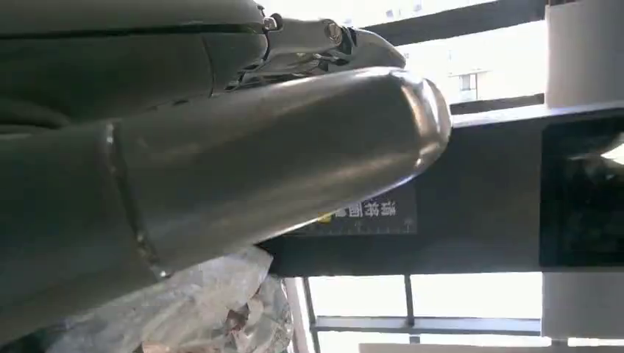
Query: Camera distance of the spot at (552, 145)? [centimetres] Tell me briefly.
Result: Estimated at 26.2 centimeters.
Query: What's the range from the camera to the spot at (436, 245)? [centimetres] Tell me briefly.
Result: Estimated at 29.7 centimeters.
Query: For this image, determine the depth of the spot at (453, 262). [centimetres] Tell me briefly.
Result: Around 29.6 centimeters.
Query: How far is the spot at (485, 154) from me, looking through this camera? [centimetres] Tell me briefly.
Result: Roughly 27.4 centimeters.
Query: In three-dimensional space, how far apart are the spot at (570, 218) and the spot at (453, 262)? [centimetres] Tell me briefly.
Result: Estimated: 10.3 centimeters.
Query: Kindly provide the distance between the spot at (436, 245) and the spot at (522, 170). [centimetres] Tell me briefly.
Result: Roughly 9.9 centimeters.
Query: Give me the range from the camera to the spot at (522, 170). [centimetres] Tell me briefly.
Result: Depth: 27.0 centimeters.
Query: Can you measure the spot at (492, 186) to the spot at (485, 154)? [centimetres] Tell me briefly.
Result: Approximately 2.9 centimeters.
